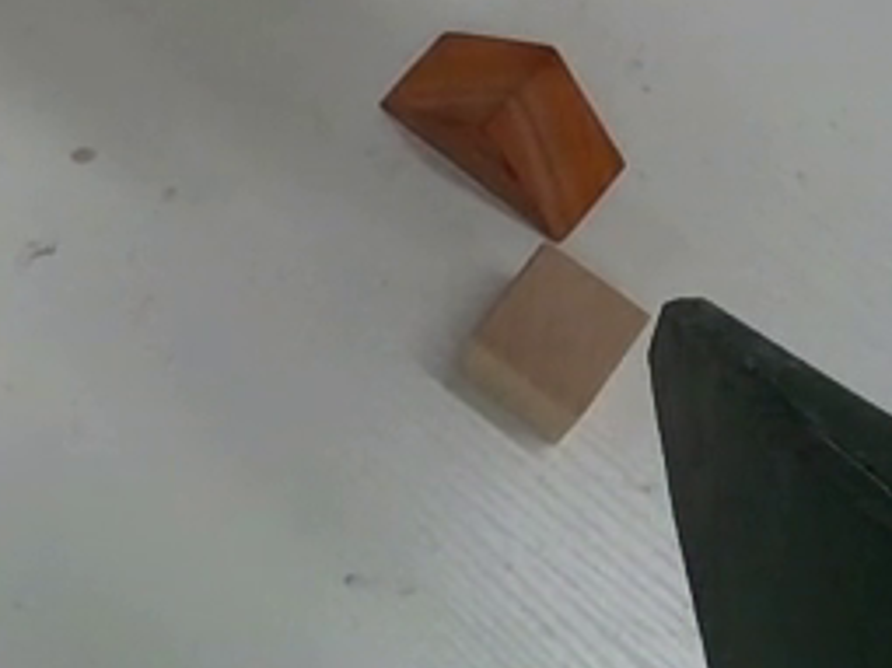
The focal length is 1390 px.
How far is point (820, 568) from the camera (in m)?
0.097
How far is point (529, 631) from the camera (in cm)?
31.1
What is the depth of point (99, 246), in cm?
34.4
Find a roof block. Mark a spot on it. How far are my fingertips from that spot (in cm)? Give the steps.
Where the fingertips would meet: at (301, 336), depth ≈ 14.9 cm
Roof block: at (505, 124), depth ≈ 33.1 cm
Ahead = object depth − fingertip depth = 33.1 − 14.9 = 18.2 cm
Right of the fingertips ≈ 4.2 cm
Down from the fingertips ≈ -2.7 cm
Total distance = √(ahead² + right² + down²) = √(18.2² + 4.2² + (-2.7)²) = 18.9 cm
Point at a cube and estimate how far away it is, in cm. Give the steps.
Location: (550, 340)
Opposite edges: (498, 410), (600, 276)
Size in pixels = √((600 − 498)² + (410 − 276)²) = 168 px
Physical size ≈ 4.0 cm
Distance = focal length × physical size ÷ size in pixels = 1390 × 4.0 ÷ 168 = 33.1 cm
